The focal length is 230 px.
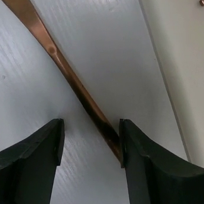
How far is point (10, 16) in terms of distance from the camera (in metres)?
0.129

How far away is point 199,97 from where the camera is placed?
0.144 metres

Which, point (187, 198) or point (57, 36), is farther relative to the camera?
point (57, 36)

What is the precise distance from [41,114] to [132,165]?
0.072m

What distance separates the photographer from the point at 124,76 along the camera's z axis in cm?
14.0

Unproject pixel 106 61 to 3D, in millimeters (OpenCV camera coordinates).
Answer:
(3, -24, 137)

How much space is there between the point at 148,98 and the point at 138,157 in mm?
63

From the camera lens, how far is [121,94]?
0.472ft

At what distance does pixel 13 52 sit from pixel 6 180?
3.52 inches

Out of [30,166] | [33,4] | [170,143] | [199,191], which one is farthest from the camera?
[170,143]

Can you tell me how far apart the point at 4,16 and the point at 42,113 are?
2.43 inches

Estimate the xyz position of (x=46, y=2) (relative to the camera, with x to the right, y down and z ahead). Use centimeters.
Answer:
(-3.1, -5.5, 12.6)

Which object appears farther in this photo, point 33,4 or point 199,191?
point 33,4

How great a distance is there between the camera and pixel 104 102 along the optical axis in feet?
0.477

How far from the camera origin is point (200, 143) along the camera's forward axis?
0.503ft

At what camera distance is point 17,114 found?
14.9 cm

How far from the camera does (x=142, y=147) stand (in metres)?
0.095

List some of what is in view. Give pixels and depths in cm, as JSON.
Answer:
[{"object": "thin copper utensil", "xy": [42, 32], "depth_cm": 13.1}]
